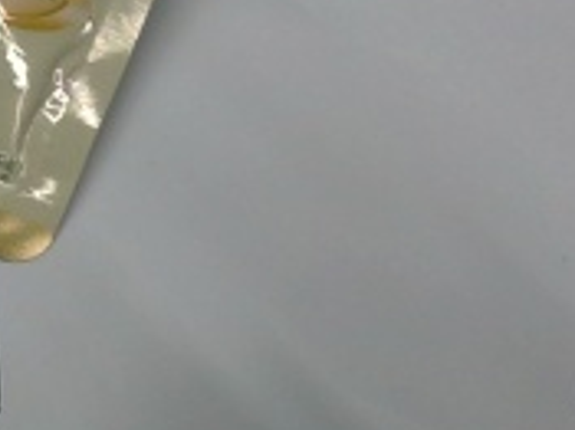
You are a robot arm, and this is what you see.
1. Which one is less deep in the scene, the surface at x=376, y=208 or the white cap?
I'd need a view that shows the white cap, and this one doesn't.
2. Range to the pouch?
Around 0.141 m.
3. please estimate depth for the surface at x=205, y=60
The depth is 0.181 m.
